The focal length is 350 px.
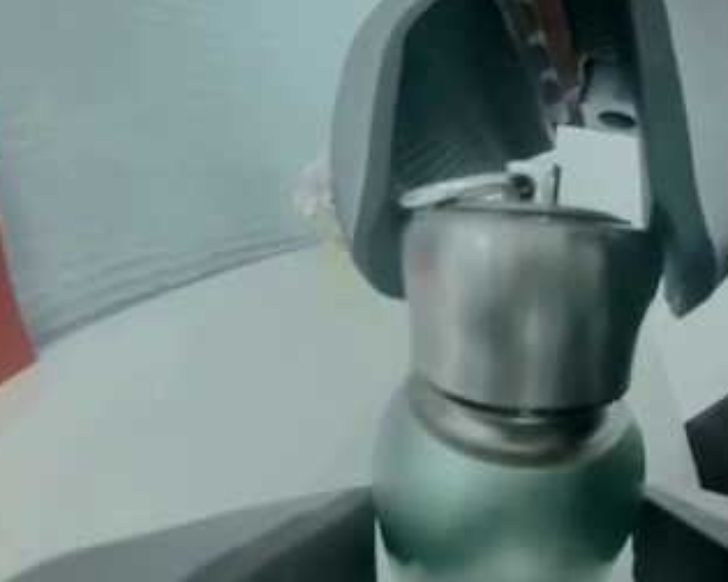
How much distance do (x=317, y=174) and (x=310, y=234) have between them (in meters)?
0.299

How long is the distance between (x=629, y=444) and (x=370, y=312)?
15.32 inches

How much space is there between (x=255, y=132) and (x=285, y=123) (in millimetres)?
64

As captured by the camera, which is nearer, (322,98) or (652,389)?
(652,389)

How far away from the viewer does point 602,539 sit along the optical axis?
0.050 meters

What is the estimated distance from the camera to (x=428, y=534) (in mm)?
64

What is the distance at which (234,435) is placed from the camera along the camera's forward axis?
24.8 cm

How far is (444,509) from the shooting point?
0.200 feet

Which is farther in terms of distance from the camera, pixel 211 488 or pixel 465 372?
pixel 211 488

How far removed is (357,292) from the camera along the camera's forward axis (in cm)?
51.4

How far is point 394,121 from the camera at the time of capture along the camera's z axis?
0.087 m

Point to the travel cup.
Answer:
(507, 532)

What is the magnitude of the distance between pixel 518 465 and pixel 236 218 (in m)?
0.679

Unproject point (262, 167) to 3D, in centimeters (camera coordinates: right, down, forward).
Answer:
(-19.2, -22.2, 66.2)

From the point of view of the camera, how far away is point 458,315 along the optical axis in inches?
2.19

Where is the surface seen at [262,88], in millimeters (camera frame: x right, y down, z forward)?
(-193, -343, 599)

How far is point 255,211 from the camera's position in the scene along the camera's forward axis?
2.252 ft

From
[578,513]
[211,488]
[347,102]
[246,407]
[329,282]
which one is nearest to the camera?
[578,513]
